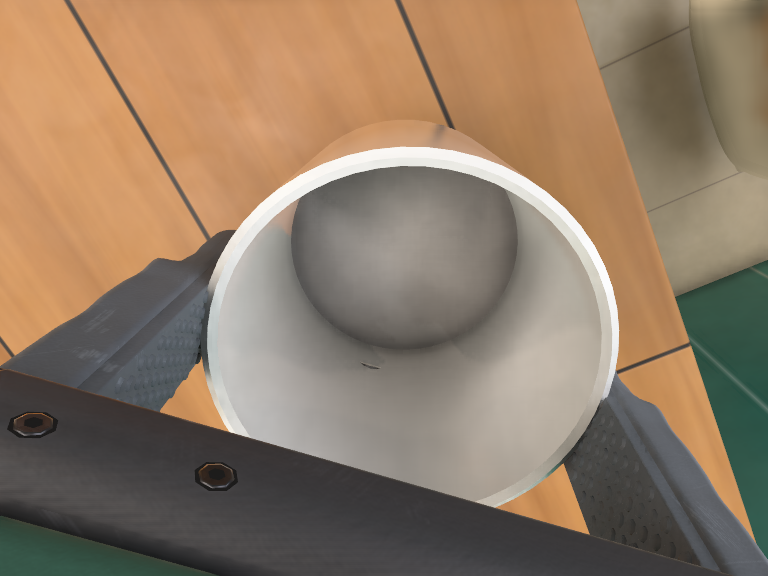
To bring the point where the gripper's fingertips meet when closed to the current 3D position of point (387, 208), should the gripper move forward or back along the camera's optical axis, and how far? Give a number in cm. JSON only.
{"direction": "forward", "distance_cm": 4.0}

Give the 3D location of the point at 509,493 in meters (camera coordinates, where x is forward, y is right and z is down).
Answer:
(0.155, 0.033, 0.054)

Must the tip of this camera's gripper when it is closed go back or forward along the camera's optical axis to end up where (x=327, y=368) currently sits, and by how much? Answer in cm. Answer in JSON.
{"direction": "forward", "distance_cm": 2.7}

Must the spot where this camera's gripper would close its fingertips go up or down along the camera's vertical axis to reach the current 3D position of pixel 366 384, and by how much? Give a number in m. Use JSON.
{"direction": "down", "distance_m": 0.026}

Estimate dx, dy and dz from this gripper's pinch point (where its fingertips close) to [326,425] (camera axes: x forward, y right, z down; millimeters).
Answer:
(-2, -23, 33)

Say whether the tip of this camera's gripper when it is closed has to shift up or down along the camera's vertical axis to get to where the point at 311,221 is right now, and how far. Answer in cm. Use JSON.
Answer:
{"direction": "up", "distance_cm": 3.5}

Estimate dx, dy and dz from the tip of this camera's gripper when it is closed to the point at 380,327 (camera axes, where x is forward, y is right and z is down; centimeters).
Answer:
(5.8, -0.7, 0.7)

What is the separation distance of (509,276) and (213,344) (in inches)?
5.13

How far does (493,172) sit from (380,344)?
13.1 centimetres

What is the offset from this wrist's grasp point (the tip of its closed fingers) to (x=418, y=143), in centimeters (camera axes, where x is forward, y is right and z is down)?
(-5.3, 0.2, -4.2)

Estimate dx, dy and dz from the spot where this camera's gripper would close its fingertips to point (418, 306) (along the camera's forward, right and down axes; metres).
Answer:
(0.054, 0.008, -0.002)

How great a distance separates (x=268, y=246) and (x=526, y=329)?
9.0cm

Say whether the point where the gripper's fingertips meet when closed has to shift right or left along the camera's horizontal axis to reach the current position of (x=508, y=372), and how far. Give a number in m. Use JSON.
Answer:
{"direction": "right", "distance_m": 0.036}

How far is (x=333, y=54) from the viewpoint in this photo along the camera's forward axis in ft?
0.866

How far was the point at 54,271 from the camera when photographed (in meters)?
0.302

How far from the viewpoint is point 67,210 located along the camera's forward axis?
291 mm

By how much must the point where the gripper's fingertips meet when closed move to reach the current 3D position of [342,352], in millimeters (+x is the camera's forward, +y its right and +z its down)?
(44, -22, 16)

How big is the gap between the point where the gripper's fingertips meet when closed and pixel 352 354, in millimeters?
53

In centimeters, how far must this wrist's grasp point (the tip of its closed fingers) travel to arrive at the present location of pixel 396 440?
3.9

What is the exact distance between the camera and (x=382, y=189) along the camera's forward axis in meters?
0.223
